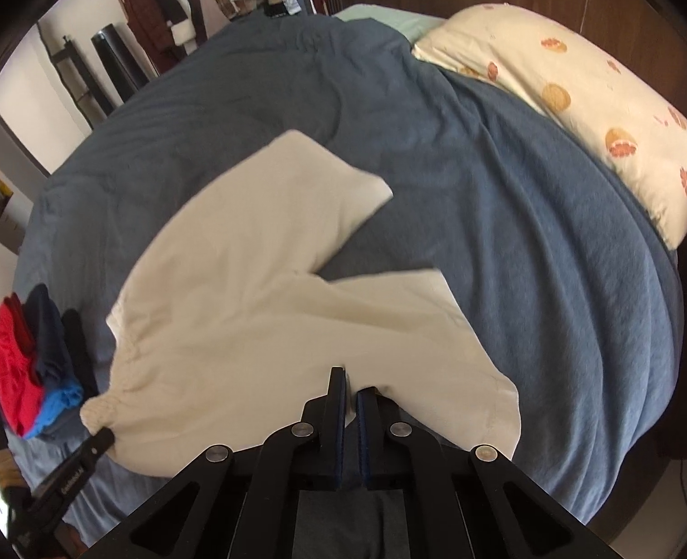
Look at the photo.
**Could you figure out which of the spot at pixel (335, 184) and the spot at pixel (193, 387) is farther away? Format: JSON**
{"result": "spot at pixel (335, 184)"}

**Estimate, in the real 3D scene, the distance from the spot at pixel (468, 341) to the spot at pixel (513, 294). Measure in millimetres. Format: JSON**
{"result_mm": 71}

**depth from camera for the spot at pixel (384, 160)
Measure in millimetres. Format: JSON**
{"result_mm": 354}

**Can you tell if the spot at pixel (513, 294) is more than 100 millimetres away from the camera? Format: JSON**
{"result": true}

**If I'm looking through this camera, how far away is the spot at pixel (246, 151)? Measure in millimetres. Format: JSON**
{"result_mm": 419}

